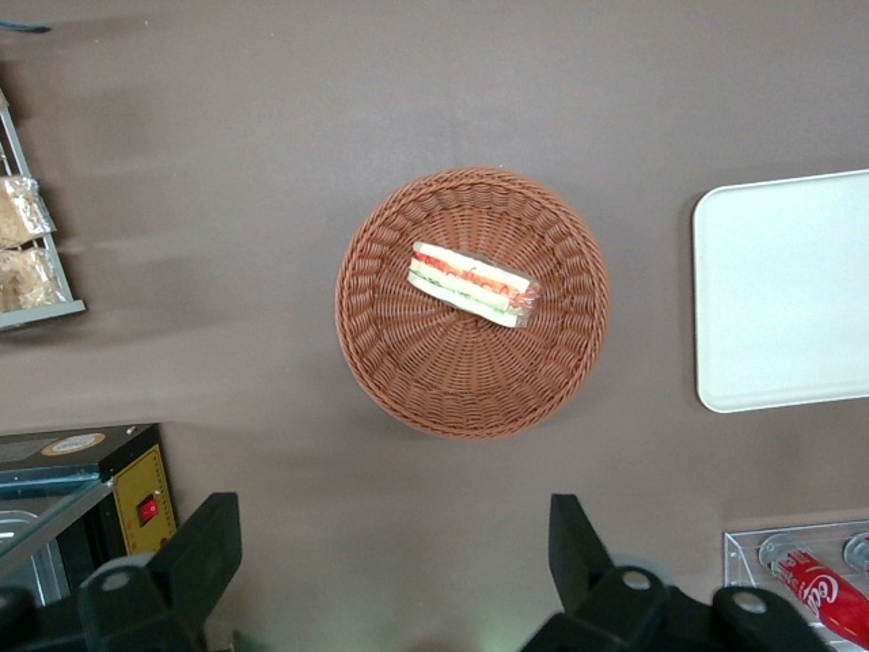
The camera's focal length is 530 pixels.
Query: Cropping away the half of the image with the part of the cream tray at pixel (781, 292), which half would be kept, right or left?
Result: left
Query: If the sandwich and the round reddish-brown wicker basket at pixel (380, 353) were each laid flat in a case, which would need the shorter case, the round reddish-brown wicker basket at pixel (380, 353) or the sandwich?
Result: the sandwich
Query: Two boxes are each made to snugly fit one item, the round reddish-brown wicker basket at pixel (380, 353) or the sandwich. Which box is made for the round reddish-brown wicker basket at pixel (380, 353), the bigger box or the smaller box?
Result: the bigger box
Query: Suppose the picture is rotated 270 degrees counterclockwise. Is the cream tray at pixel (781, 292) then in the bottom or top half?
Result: bottom
